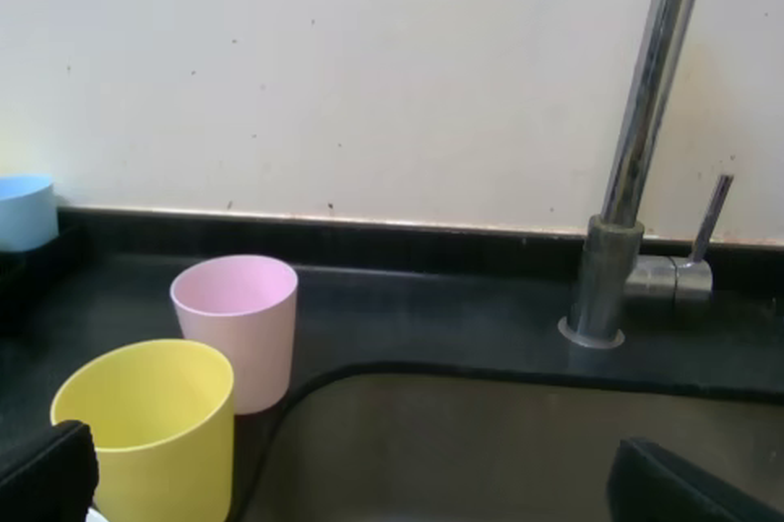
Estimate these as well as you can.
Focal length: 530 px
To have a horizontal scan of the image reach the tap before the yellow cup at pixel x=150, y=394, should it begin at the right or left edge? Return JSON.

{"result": "right"}

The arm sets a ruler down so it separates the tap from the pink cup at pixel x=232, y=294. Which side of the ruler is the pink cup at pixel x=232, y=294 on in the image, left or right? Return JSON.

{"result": "left"}

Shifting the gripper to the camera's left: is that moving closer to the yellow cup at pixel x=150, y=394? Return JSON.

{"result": "yes"}

